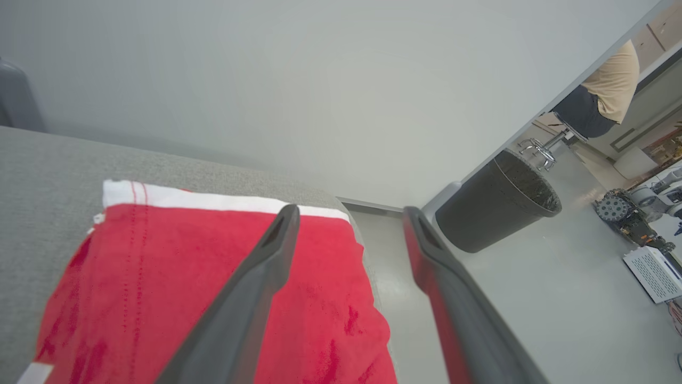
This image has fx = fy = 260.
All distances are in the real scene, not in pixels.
| distance from pixel (47, 235) to pixel (54, 210) | 0.02 m |
| pixel (66, 240) z-depth | 0.16 m |
| depth at pixel (54, 210) | 0.17 m |
| pixel (47, 235) depth estimate | 0.16 m |
